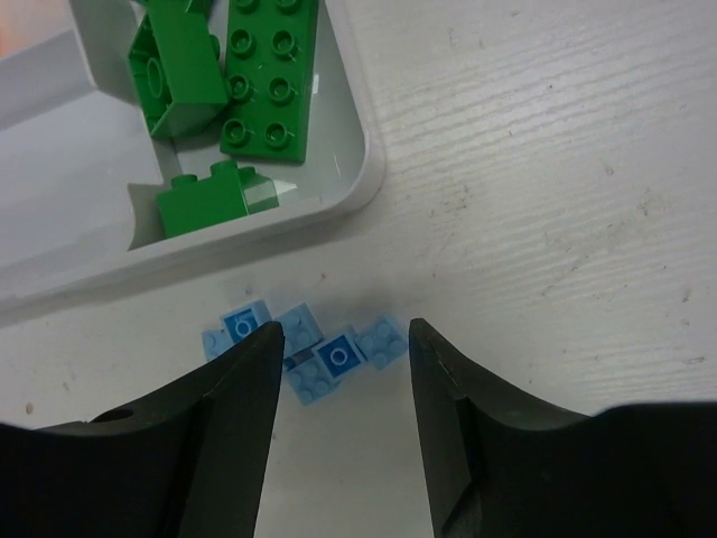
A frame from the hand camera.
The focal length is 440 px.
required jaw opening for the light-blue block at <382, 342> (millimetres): 17
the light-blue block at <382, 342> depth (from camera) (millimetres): 170
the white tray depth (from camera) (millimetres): 187
